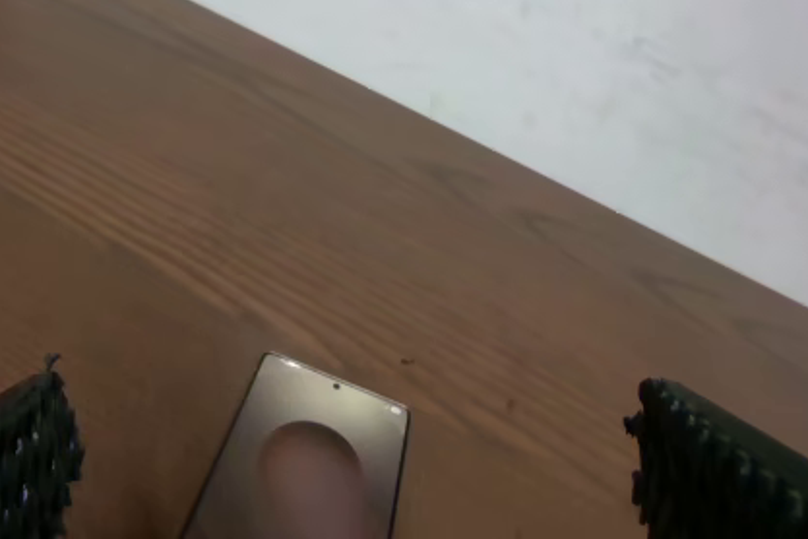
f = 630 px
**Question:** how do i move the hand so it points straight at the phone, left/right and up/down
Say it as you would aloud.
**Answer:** left one inch, down six inches

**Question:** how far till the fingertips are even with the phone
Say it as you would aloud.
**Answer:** four inches

